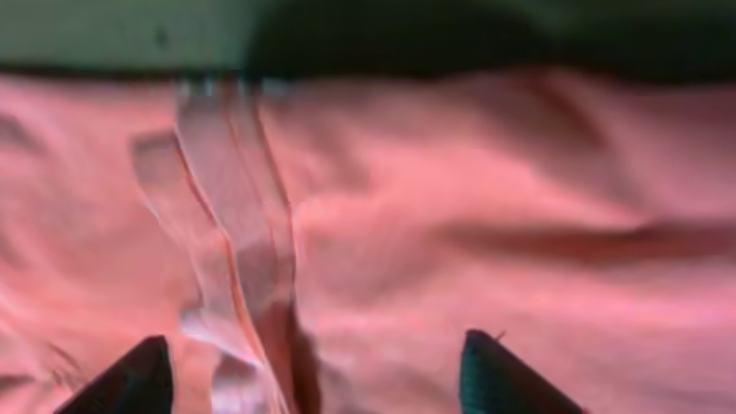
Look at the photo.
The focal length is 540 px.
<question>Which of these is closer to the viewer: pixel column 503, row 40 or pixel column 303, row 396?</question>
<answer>pixel column 503, row 40</answer>
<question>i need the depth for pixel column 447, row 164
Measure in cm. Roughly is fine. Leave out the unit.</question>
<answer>15</answer>
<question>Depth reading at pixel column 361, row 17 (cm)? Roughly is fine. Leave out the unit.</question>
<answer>15</answer>
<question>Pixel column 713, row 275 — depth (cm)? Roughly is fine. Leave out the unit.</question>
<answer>15</answer>
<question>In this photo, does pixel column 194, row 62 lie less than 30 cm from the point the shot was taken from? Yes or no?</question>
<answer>yes</answer>
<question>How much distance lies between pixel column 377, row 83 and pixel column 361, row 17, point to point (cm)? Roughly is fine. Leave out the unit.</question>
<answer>2</answer>
